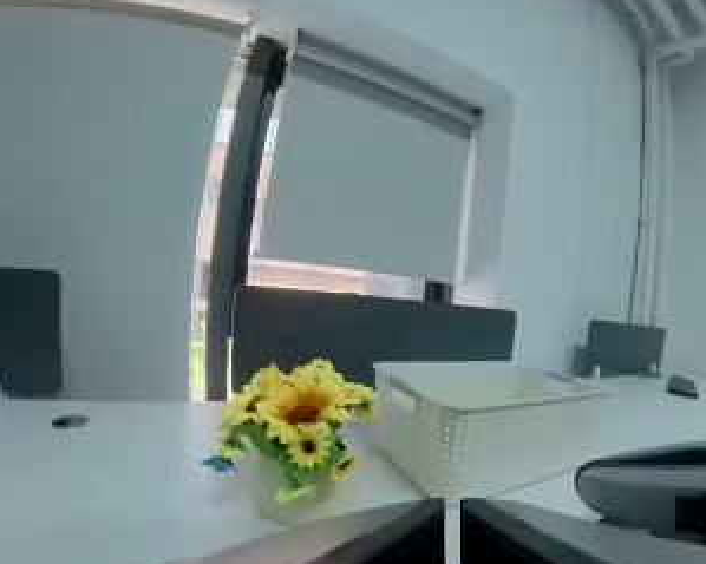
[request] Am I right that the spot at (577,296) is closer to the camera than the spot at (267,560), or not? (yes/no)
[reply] no
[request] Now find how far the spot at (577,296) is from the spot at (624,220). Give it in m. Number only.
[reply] 0.58
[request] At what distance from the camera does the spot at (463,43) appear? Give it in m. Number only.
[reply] 1.02
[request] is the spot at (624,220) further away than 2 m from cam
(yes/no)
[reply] no
